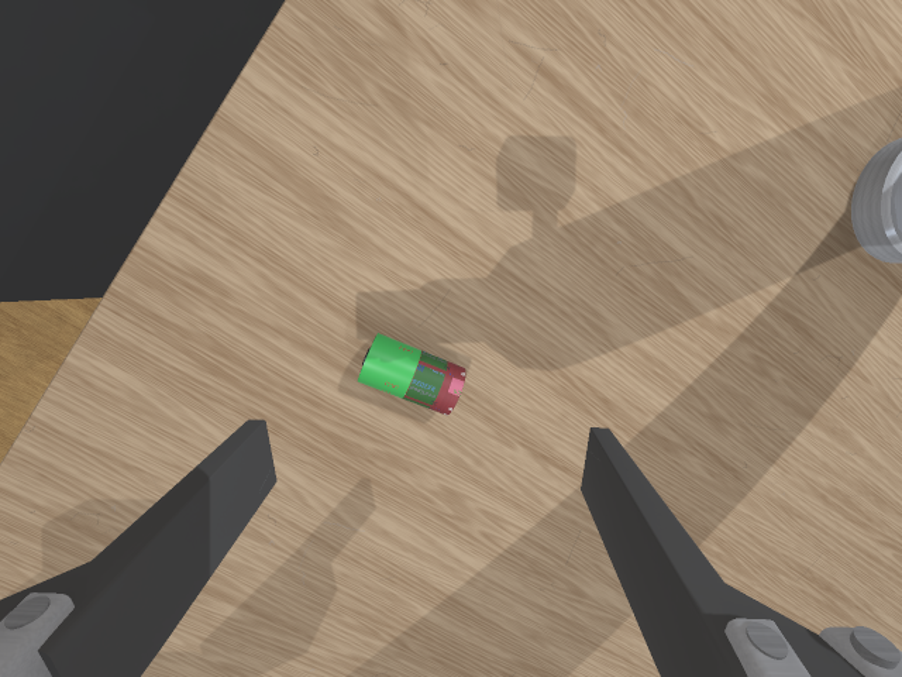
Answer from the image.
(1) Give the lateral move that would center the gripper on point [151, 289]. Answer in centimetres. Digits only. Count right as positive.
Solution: -18.2
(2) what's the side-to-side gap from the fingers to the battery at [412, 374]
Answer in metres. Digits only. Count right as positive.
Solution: -0.019
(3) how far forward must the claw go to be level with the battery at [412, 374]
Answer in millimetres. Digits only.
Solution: 101
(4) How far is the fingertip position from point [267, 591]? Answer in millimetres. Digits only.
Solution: 244
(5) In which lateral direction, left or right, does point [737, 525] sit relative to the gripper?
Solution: right
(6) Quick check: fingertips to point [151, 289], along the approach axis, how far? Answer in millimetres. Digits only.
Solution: 122
